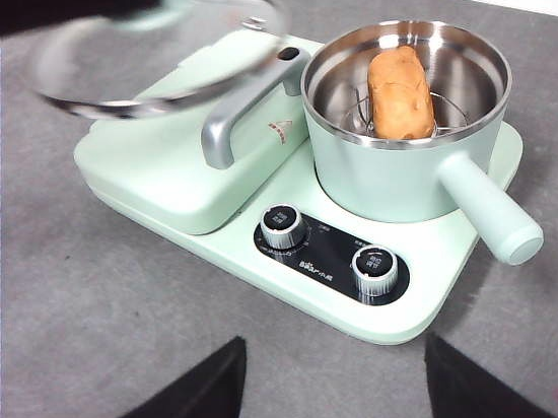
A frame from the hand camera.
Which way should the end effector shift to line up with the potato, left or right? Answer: Right
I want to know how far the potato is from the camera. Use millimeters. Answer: 348 mm
